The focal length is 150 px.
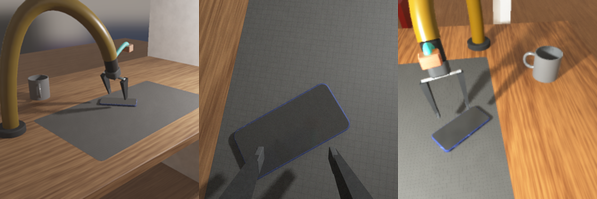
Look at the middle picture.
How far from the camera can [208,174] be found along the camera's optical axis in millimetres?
200

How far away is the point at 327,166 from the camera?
18.9 cm

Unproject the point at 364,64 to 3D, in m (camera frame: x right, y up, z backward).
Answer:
(0.089, 0.047, -0.204)

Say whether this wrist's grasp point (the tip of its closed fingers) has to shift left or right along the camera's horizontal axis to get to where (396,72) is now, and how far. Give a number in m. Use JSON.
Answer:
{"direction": "right", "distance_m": 0.132}

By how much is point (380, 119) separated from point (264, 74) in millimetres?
165

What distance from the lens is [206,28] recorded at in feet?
0.770

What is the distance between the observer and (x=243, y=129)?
197mm

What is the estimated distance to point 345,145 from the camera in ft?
0.625

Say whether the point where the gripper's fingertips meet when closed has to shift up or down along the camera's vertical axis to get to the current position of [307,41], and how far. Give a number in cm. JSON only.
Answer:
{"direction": "up", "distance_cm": 13.8}

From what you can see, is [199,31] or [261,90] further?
[199,31]

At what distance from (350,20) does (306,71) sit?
0.320 ft

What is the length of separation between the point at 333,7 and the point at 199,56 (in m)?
0.213

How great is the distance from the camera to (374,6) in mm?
216

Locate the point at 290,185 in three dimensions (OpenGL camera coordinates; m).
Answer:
(-0.010, -0.107, -0.189)

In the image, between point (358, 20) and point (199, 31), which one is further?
point (199, 31)

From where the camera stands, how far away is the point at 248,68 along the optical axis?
218 millimetres

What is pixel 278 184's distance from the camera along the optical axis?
190 millimetres

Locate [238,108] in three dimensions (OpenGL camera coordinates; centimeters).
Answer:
(-8.3, -1.3, -21.0)

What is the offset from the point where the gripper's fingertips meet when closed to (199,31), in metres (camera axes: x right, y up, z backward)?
(-0.151, 0.160, -0.078)

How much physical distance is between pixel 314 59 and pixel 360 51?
0.064 metres

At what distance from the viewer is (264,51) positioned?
0.722 ft

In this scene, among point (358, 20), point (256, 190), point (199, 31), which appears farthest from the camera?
point (199, 31)

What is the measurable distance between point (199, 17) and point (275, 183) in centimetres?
27.3

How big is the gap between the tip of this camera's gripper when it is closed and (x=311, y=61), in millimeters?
123

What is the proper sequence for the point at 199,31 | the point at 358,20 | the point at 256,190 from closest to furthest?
the point at 256,190
the point at 358,20
the point at 199,31

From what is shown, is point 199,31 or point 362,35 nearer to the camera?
point 362,35

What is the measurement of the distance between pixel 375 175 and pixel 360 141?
43 mm
